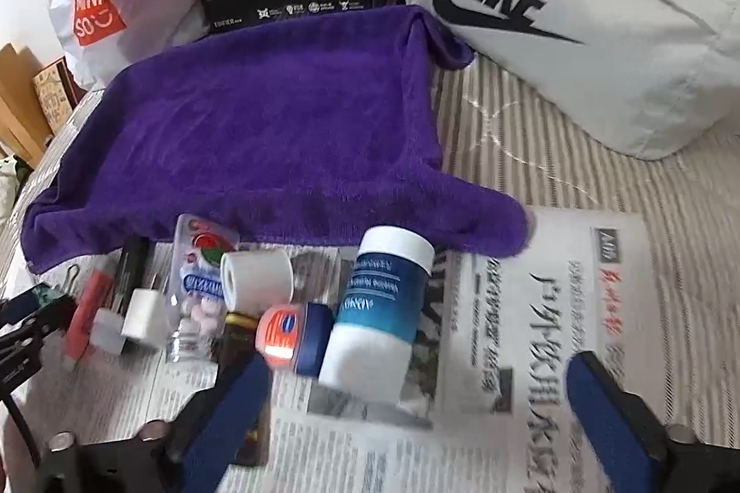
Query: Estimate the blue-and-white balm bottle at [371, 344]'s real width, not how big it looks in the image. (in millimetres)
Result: 34 millimetres
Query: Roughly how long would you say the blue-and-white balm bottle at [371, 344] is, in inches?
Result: 3 inches
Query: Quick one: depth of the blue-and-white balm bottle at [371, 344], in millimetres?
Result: 146 millimetres
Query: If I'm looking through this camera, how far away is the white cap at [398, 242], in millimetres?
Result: 166 millimetres
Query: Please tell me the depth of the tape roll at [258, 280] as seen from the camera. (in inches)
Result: 7 inches
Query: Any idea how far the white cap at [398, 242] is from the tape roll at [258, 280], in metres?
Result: 0.07 metres
